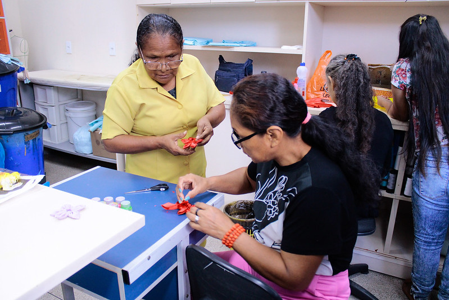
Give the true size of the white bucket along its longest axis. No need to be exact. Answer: 0.4 metres
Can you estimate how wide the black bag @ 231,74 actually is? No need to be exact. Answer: 0.3 metres
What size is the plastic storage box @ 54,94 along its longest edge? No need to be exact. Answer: 0.4 metres
